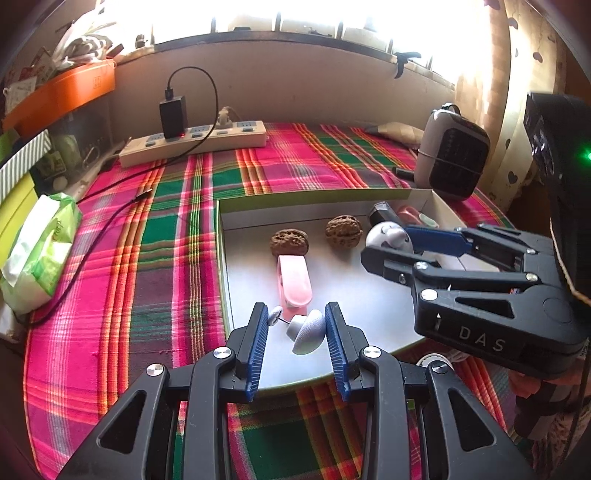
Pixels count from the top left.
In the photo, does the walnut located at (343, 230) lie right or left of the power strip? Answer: right
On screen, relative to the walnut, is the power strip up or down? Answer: up
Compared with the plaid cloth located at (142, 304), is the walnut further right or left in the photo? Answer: right
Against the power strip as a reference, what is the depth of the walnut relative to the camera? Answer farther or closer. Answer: closer
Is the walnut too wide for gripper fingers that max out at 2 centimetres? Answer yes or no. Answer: yes
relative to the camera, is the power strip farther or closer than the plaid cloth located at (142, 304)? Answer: farther
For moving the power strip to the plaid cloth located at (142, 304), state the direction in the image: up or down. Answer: down
